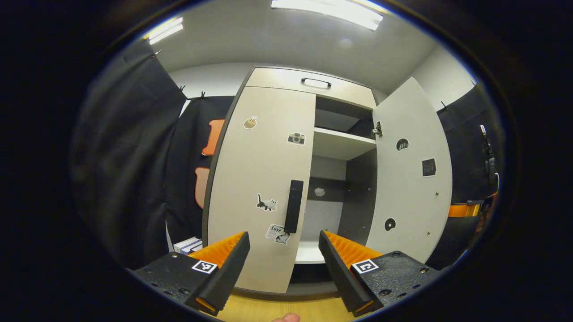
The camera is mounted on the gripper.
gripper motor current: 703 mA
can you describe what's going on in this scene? a two-fingered gripper with orange and black fingers is facing a pale cabinet with stickers on its doors. one door is closed and the other is open, showing some shelves inside. black curtains hang around the sides and there are bright lights on the ceiling.
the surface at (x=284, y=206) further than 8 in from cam Yep
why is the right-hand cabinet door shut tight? it isn't shut, the right-hand door is swung open and you can see the shelves inside.
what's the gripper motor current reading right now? the gripper motor current is reading 703 mA.
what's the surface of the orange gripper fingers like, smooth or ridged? ridged
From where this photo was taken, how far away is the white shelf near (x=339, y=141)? 18.1 in
